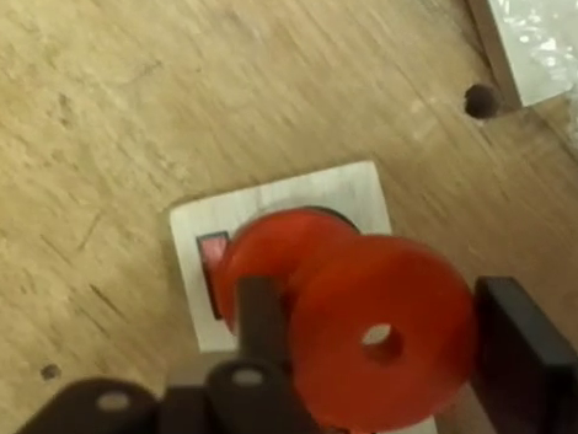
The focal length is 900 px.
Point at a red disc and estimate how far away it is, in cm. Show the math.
Location: (385, 303)
Opposite edges: (382, 236), (382, 430)
Size in the image = 430 - 236 = 194 px
Physical size ≈ 3.6 cm
Distance = focal length * physical size / size in the image = 900 * 3.6 / 194 = 16.7 cm
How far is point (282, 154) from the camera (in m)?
0.235
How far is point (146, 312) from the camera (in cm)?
23.7
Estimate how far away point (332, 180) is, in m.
0.235
